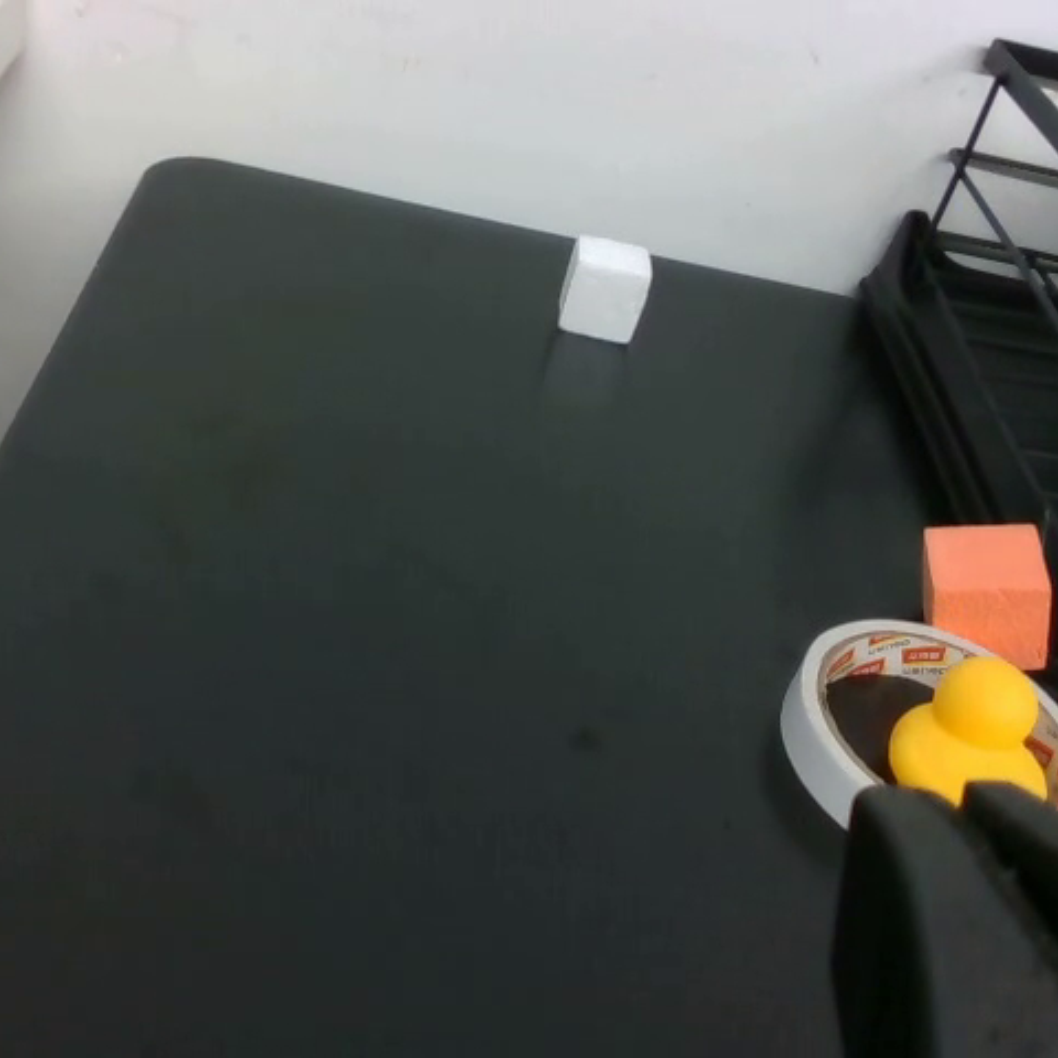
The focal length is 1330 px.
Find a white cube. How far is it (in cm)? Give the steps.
Pixel: (607, 276)
Endpoints: (595, 336), (616, 243)
Size in pixels = √((616 − 595)² + (336 − 243)²) = 95 px
Real size ≈ 4.2 cm
Depth = focal length × real size ÷ size in pixels = 1330 × 4.2 ÷ 95 = 58.8 cm
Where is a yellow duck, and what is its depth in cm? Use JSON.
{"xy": [955, 739], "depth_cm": 42.1}
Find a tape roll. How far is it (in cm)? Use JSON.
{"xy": [862, 649], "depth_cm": 46.0}
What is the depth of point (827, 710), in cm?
43.3
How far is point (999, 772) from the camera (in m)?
0.42
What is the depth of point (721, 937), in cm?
36.7
